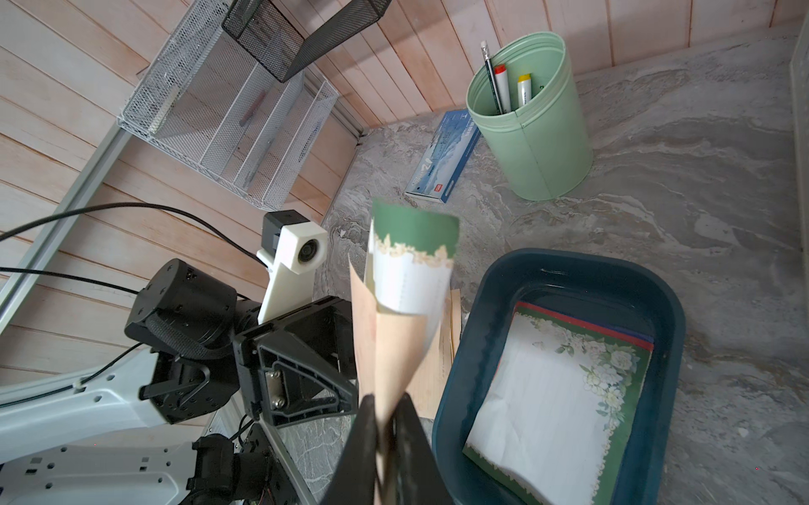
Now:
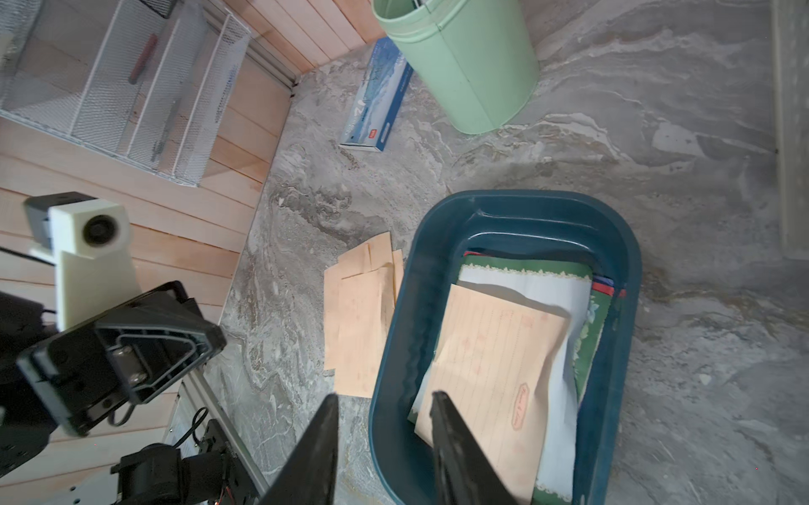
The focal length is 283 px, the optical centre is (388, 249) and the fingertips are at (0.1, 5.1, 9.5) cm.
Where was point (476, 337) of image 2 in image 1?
[532, 376]
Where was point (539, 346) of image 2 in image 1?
[588, 389]
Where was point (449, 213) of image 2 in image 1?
[513, 265]
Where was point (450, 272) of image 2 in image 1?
[507, 315]
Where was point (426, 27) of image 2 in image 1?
[512, 124]
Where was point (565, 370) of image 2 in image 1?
[611, 412]
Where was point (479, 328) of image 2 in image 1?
[534, 369]
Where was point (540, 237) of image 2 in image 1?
[591, 294]
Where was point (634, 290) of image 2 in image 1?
[678, 349]
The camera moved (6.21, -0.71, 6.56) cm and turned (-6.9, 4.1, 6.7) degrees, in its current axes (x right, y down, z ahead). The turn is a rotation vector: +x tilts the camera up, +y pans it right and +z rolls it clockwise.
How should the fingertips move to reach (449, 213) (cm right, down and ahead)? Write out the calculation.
Match in image 1: (513, 265)
Lens distortion: small
With the camera's turn undone = (513, 265) rotated by (6.9, -4.1, -6.7) degrees = (489, 218)
Parallax in x = 489 − 449 = 40 px
Pixels from centre = 489 − 388 = 101 px
Depth = (focal length × move right − pixels from centre × move ahead) ÷ parallax = (283 × 6.21 − 101 × 6.56) ÷ 40 = (1757.43 − 662.56) ÷ 40 = 1094.87 ÷ 40 = 27.4 cm
Right of the camera ≈ 5.9 cm
Down from the camera ≈ -3.3 cm
From the fingertips = (right, down, depth) − fingertips = (5.9, -3.3, 27.4) − (0.1, 5.1, 9.5) = (5.8, -8.4, 17.9) cm
If I closed now, would that point be between the fingertips? no
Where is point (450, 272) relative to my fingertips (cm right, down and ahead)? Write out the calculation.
Match in image 1: (507, 315)
Lens distortion: small
With the camera's turn undone = (507, 315) rotated by (6.9, -4.1, -6.7) degrees = (487, 266)
Parallax in x = 487 − 450 = 37 px
Pixels from centre = 487 − 388 = 99 px
Depth = (focal length × move right − pixels from centre × move ahead) ÷ parallax = (283 × 6.21 − 99 × 6.56) ÷ 37 = (1757.43 − 649.44) ÷ 37 = 1107.99 ÷ 37 = 29.9 cm
Right of the camera = (x − centre x) × depth ÷ focal length = (450 − 388) × 29.9 ÷ 283 = 6.6 cm
Down from the camera = (y − centre y) × depth ÷ focal length = (272 − 249) × 29.9 ÷ 283 = 2.4 cm
From the fingertips = (right, down, depth) − fingertips = (6.6, 2.4, 29.9) − (0.1, 5.1, 9.5) = (6.5, -2.7, 20.4) cm
If I closed now, would that point be between the fingertips? no
